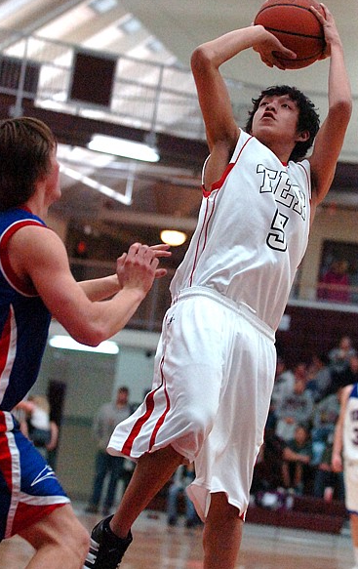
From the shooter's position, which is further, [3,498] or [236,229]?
[236,229]

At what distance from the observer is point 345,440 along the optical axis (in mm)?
9620

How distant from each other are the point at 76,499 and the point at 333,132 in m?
13.0

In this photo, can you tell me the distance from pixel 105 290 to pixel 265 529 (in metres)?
11.5

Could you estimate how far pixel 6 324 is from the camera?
2600 millimetres

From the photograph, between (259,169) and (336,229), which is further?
(336,229)

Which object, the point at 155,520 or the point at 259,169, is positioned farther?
the point at 155,520

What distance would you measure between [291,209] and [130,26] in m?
19.2

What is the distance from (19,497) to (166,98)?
18.5 m

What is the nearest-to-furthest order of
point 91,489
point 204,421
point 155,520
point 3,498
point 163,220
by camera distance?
point 3,498
point 204,421
point 155,520
point 91,489
point 163,220

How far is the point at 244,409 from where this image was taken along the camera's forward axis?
3473mm

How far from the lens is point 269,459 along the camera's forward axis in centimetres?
1441

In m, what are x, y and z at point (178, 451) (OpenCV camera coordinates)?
(0.00, 0.59, 3.35)

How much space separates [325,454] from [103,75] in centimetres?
724

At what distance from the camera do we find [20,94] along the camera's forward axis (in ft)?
51.0

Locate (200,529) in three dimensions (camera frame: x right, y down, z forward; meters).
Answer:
(0.29, 3.28, 12.73)

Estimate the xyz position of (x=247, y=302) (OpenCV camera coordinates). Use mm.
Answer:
(253, 65, 3516)

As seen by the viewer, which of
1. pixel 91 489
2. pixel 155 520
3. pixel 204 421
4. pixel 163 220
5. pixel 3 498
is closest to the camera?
pixel 3 498

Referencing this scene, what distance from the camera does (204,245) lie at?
3.59 m

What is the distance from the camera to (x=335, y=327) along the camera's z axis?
62.1 feet

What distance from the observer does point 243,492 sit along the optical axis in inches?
138

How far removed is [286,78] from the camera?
1912cm

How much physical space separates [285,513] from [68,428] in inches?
170
